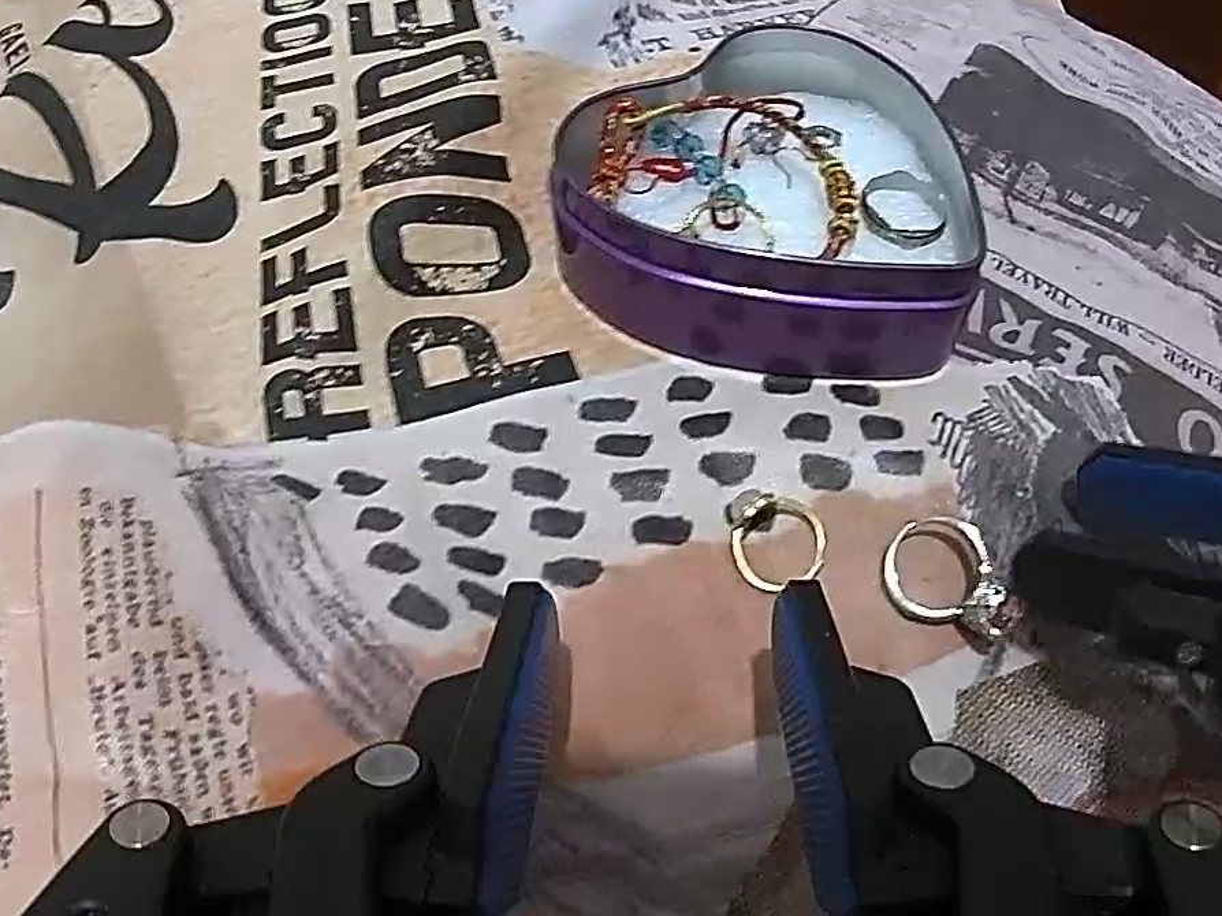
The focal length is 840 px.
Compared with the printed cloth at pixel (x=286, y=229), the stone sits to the right in the photo.
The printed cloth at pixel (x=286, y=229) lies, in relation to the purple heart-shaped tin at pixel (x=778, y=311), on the left side of it in the image.
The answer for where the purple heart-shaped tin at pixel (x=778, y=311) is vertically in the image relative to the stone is up.
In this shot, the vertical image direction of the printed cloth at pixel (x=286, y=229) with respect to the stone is up.
